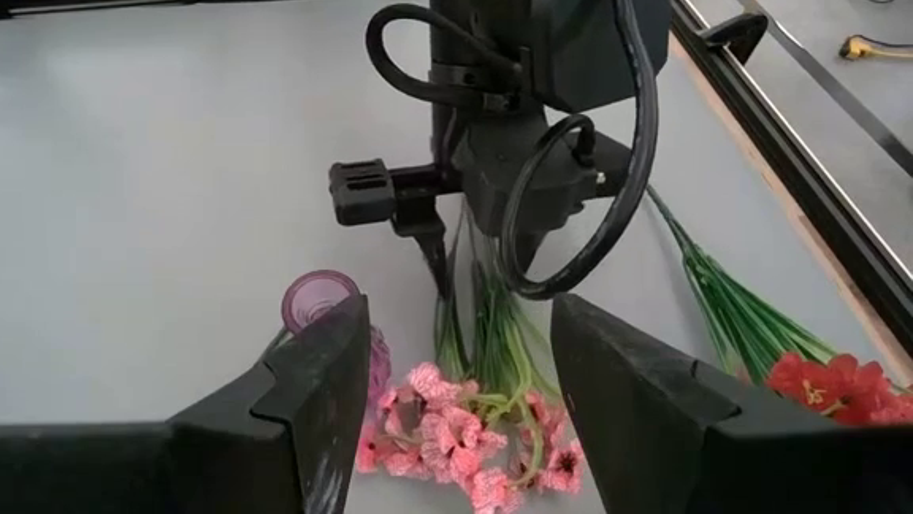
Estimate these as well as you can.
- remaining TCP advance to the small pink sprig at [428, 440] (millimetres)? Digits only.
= 126
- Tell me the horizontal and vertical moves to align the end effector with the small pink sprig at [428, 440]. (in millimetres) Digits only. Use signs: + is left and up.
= 3, -150
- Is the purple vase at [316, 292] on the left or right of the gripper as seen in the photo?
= left
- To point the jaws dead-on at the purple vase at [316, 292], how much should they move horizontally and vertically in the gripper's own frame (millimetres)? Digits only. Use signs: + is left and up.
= 58, -58
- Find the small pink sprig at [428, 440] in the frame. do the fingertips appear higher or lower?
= higher
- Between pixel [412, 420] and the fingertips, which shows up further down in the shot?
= pixel [412, 420]
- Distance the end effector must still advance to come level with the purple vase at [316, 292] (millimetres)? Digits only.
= 125
